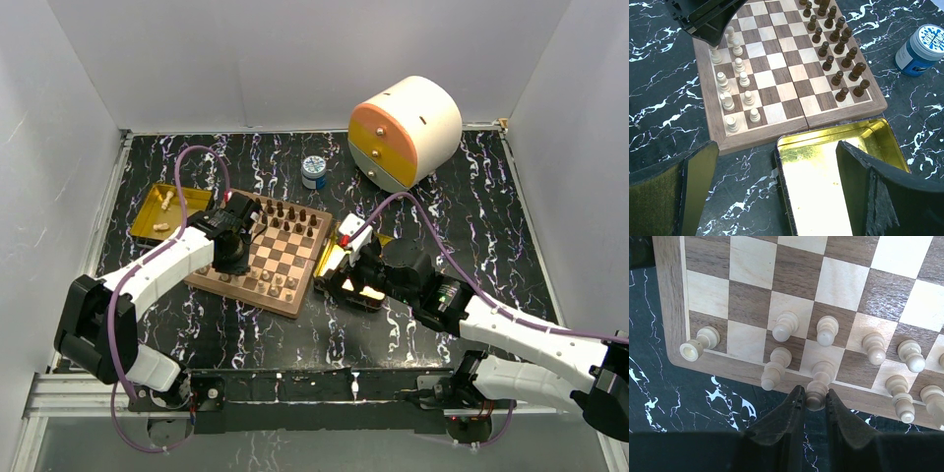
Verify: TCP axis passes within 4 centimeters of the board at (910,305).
nope
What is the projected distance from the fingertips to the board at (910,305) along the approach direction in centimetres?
4.8
